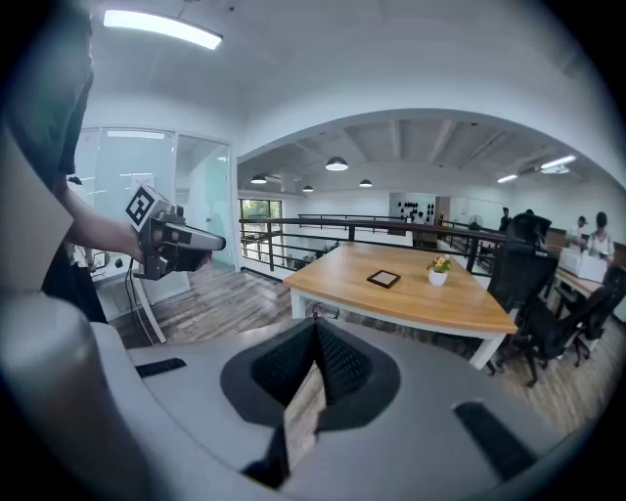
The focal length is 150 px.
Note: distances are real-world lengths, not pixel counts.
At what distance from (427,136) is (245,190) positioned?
598.3cm

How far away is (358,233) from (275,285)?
17.156 ft

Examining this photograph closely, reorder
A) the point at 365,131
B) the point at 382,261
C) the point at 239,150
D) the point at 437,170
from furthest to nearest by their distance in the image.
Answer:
the point at 437,170
the point at 365,131
the point at 239,150
the point at 382,261

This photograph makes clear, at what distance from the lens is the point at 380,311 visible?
0.470 m

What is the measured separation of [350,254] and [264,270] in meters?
1.833

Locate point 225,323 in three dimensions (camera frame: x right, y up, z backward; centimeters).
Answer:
(-93.5, -80.9, -130.4)

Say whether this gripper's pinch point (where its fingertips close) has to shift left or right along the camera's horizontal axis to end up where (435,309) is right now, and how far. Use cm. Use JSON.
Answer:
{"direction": "right", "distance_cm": 44.5}

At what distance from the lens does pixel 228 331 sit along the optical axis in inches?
47.29

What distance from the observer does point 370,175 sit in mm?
5447

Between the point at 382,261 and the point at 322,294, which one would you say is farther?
the point at 382,261

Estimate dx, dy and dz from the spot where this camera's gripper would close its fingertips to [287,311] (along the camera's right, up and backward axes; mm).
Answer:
(-306, -688, -1466)

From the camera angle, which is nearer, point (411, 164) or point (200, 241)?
point (200, 241)

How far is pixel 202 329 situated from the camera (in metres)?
1.168

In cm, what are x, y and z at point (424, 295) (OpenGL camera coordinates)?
(46.0, -20.6, -52.2)

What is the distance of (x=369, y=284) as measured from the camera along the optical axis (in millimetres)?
641

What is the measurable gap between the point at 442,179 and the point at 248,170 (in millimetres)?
7107

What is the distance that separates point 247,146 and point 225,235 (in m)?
1.656

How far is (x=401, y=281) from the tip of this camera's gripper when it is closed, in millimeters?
703

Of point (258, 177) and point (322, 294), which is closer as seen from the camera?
point (322, 294)

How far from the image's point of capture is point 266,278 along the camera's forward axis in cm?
237.6

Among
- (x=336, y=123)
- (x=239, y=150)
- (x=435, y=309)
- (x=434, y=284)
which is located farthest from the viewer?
(x=239, y=150)

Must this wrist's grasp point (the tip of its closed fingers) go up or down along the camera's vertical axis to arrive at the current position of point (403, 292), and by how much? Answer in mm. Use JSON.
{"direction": "down", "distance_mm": 142}

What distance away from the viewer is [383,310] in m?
0.462

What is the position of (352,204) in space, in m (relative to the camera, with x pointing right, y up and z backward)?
(1.602, 1.788, -6.018)

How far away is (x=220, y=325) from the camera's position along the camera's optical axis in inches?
49.63

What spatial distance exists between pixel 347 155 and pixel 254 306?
531.8 centimetres

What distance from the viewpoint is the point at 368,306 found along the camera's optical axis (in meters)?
0.490
